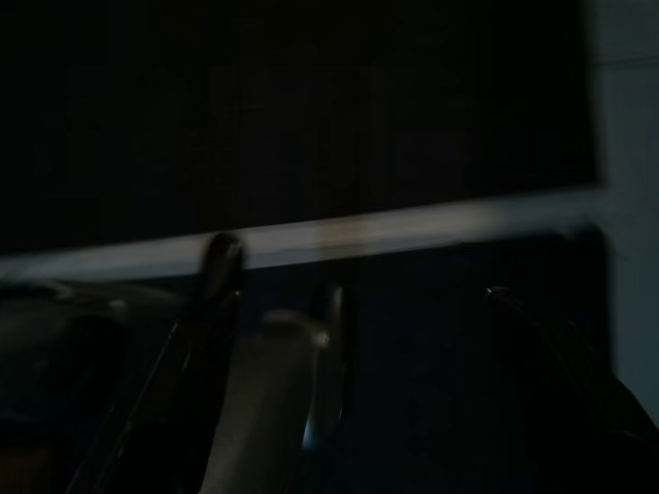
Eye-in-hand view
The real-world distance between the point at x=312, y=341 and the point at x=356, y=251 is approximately 313 millimetres.
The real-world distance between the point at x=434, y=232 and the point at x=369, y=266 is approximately 108 millimetres.
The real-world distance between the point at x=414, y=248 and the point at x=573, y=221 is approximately 226 millimetres.
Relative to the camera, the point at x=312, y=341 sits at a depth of 326 millimetres.
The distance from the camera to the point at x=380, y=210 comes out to 631 millimetres.
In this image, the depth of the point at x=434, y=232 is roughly 616 millimetres.
